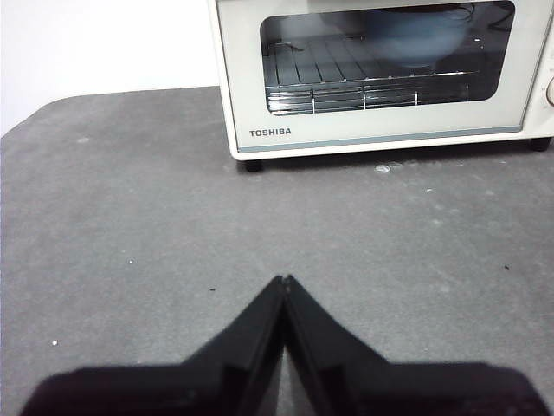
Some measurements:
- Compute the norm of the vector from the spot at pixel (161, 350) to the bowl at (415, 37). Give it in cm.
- About 32.8 centimeters.
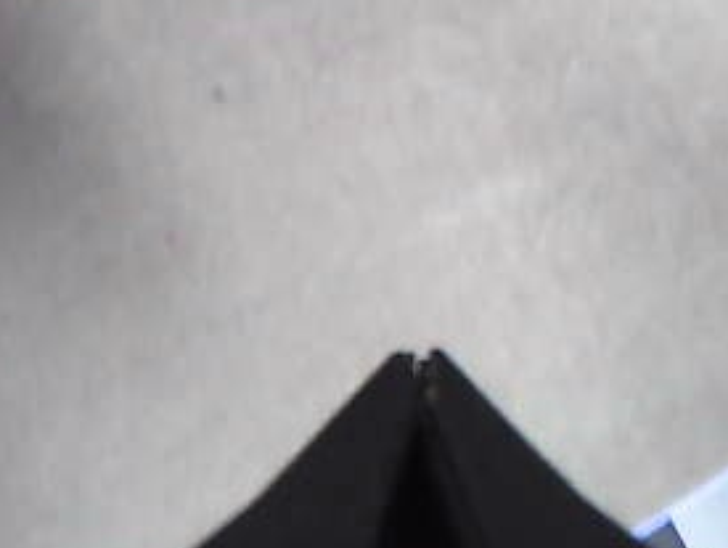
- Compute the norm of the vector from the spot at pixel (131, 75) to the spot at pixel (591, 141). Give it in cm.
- About 15.9 centimeters.
